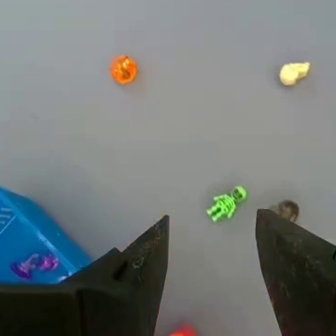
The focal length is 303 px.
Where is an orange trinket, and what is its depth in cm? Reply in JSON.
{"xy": [122, 69], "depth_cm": 26.3}
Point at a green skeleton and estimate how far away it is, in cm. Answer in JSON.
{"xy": [226, 202], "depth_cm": 24.0}
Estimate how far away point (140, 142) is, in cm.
26.5
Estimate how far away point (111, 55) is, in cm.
27.6
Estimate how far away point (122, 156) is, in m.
0.266
